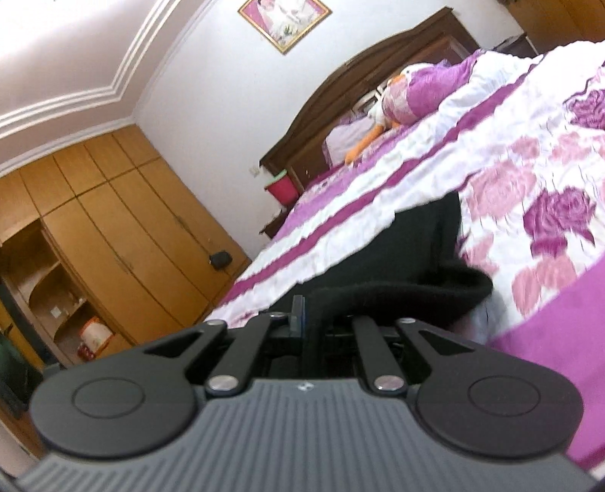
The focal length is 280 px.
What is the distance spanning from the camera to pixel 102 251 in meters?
1.915

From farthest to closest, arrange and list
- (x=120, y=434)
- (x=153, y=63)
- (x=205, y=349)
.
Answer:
(x=153, y=63) > (x=205, y=349) > (x=120, y=434)

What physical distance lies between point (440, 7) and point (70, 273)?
11.720 ft

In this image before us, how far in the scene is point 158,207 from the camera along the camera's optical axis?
255.3cm

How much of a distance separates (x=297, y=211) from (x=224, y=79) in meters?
1.573

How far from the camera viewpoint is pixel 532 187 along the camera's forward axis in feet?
0.802

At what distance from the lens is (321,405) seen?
0.052 m

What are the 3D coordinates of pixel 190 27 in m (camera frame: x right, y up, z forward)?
(-1.128, 2.135, 2.016)

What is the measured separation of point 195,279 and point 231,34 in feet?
7.592

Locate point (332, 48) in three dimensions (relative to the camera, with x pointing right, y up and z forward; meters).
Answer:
(0.238, 1.573, 1.862)

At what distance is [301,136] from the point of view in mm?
2267

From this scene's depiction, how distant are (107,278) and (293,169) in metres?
1.823

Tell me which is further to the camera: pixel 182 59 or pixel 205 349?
pixel 182 59

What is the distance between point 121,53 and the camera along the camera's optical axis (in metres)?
1.777

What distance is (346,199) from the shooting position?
0.922m

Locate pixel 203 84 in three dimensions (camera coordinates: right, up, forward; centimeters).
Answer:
(-97.5, 156.0, 232.2)

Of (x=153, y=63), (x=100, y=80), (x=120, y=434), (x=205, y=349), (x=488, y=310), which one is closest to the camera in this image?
(x=120, y=434)

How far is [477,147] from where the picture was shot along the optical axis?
41.2 centimetres

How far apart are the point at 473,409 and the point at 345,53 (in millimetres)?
2408

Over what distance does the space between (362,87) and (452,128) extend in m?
1.602

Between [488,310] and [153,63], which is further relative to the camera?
[153,63]

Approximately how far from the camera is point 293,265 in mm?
749
